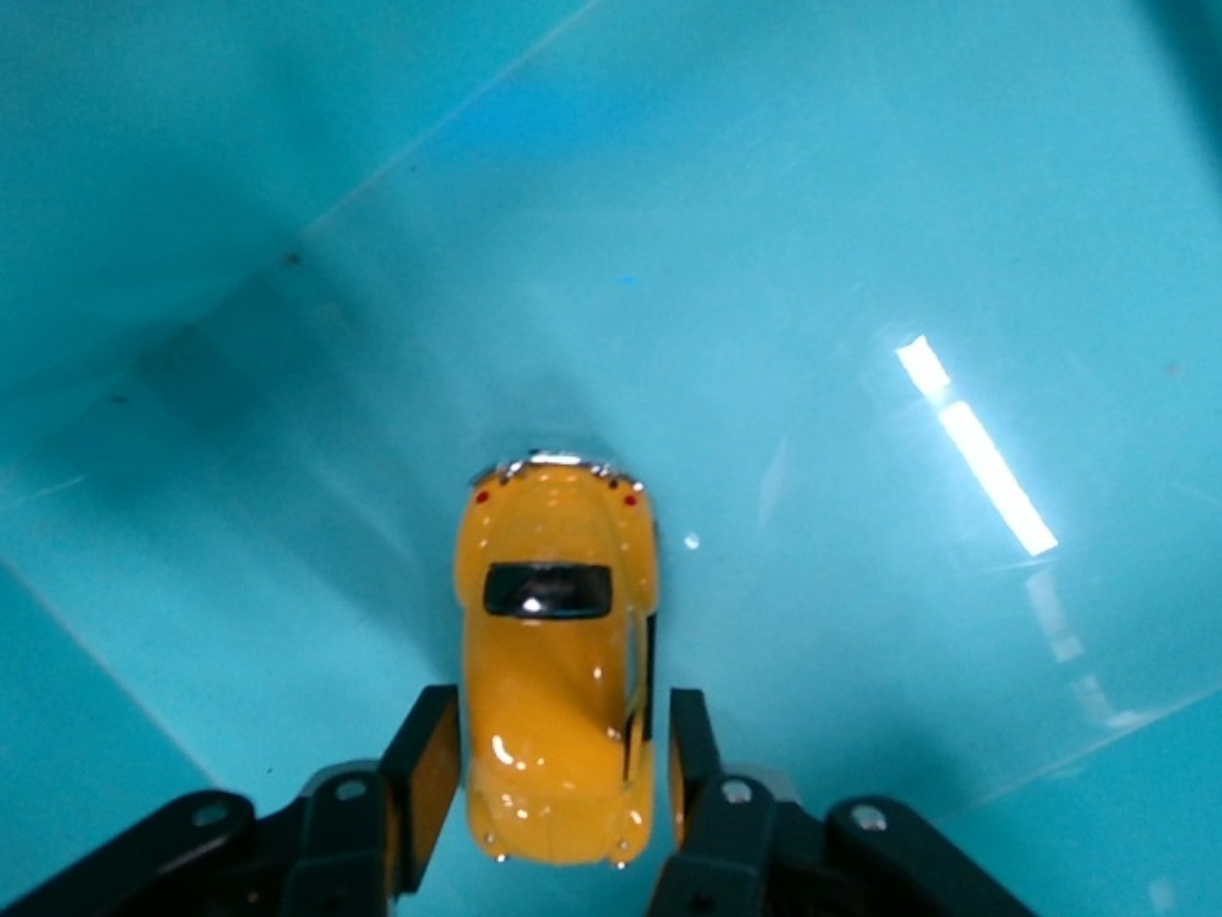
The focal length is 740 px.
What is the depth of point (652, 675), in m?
0.184
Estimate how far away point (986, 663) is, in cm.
18.6
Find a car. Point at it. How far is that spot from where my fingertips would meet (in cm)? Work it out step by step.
Where the fingertips would meet: at (566, 730), depth ≈ 16.4 cm
Car: at (552, 631), depth ≈ 14.8 cm
Forward = object depth - fingertip depth = 14.8 - 16.4 = -1.6 cm
Right of the fingertips ≈ -0.2 cm
Down from the fingertips ≈ -2.6 cm
Straight-line distance = √(forward² + right² + down²) = √((-1.6)² + (-0.2)² + (-2.6)²) = 3.1 cm
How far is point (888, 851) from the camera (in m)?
0.099
